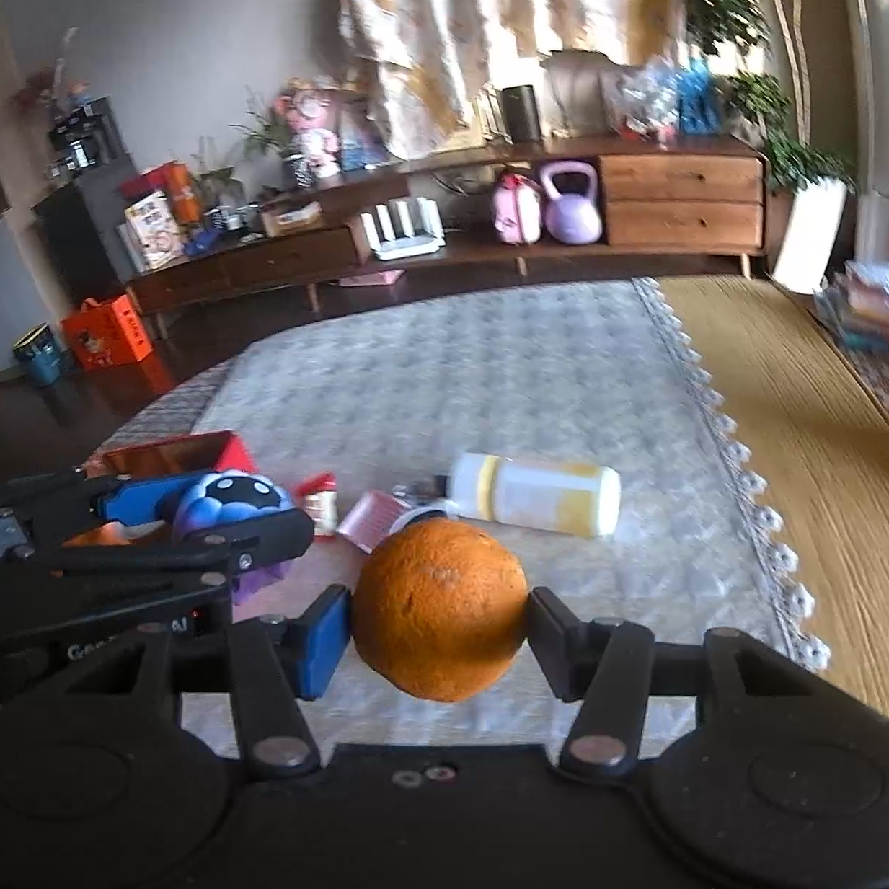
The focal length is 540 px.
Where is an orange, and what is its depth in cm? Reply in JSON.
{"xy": [440, 611], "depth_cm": 11.9}
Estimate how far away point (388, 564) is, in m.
0.128
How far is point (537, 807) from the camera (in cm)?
4.8
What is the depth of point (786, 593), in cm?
26.6
